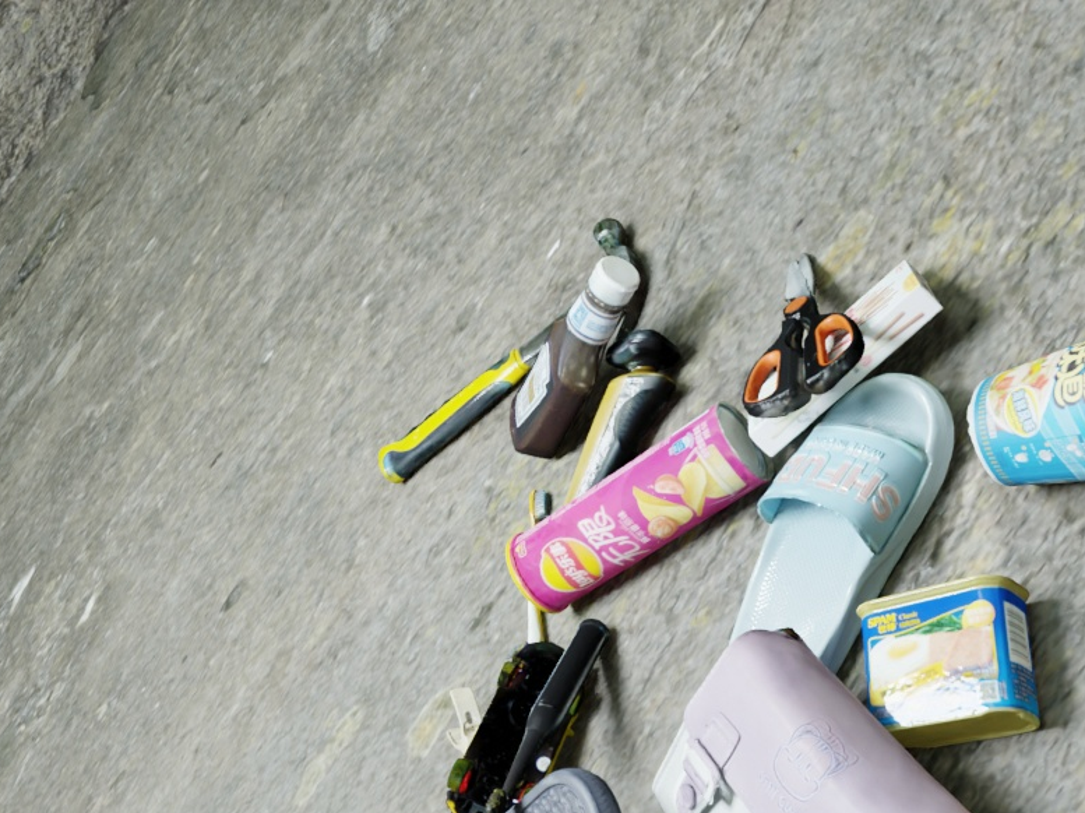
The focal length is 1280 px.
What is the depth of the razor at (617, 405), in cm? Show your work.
Edges: (637, 329), (586, 493)
Physical size across the view ≈ 14.0 cm
Apparent size = √((637 − 586)² + (493 − 329)²) = 172 px
Depth = focal length × physical size ÷ apparent size = 1280 × 14.0 ÷ 172 = 104.2 cm
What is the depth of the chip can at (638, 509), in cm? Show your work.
Edges: (515, 583), (749, 436)
Physical size across the view ≈ 21.0 cm
Apparent size = √((749 − 515)² + (583 − 436)²) = 276 px
Depth = focal length × physical size ÷ apparent size = 1280 × 21.0 ÷ 276 = 97.4 cm
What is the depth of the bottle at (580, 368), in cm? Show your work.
Edges: (626, 259), (520, 453)
Physical size across the view ≈ 18.2 cm
Apparent size = √((626 − 520)² + (453 − 259)²) = 221 px
Depth = focal length × physical size ÷ apparent size = 1280 × 18.2 ÷ 221 = 105.4 cm
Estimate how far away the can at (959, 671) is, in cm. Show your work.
Edges: (864, 671), (1031, 651)
Physical size across the view ≈ 10.1 cm
Apparent size = √((1031 − 864)² + (671 − 651)²) = 168 px
Depth = focal length × physical size ÷ apparent size = 1280 × 10.1 ÷ 168 = 77.0 cm
